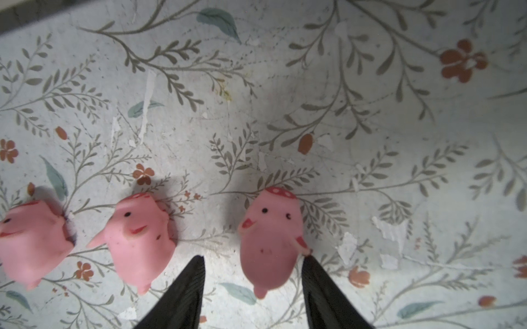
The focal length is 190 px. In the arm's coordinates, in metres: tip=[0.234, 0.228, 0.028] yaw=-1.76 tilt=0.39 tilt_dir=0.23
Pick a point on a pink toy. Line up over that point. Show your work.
Pink toy: at (271, 227)
Where the gripper would land: (251, 265)
Offset right in the image ≈ 0.010 m
Offset up in the image ≈ 0.022 m
Image right, in the arm's axes = (cos(yaw), sin(yaw)) = (cos(-1.76), sin(-1.76)) = (-0.188, -0.982)
Image up, in the arm's axes = (-sin(yaw), cos(yaw)) = (0.982, -0.188)
Move = offset right × image right + offset up × image up = 0.010 × (-0.188, -0.982) + 0.022 × (0.982, -0.188) = (0.020, -0.014) m
Target = tip + move = (0.234, 0.228) + (0.020, -0.014) = (0.254, 0.214) m
Length of the move = √(0.020² + (-0.014)²) = 0.024 m
Lined up already (within 0.02 m)? 0.024 ≥ 0.02, so no
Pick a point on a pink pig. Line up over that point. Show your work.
Pink pig: at (35, 247)
Where the gripper would land: (251, 265)
Offset right in the image ≈ -0.134 m
Offset up in the image ≈ -0.001 m
Image right, in the arm's axes = (cos(yaw), sin(yaw)) = (cos(-1.76), sin(-1.76)) = (-0.188, -0.982)
Image up, in the arm's axes = (-sin(yaw), cos(yaw)) = (0.982, -0.188)
Move = offset right × image right + offset up × image up = -0.134 × (-0.188, -0.982) + (-0.001) × (0.982, -0.188) = (0.024, 0.132) m
Target = tip + move = (0.234, 0.228) + (0.024, 0.132) = (0.258, 0.360) m
Length of the move = √(0.024² + 0.132²) = 0.134 m
Lined up already (within 0.02 m)? 0.134 ≥ 0.02, so no
